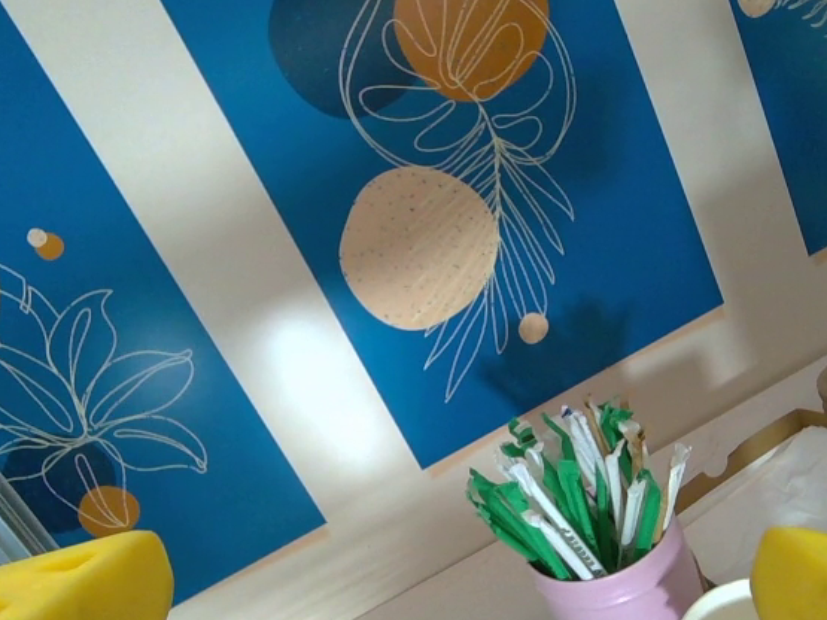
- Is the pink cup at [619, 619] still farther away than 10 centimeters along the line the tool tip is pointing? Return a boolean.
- true
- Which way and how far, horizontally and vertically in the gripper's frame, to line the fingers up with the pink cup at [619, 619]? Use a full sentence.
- To line the gripper up with the pink cup at [619, 619] in its own frame, it should move 105 millimeters right and 246 millimeters down.
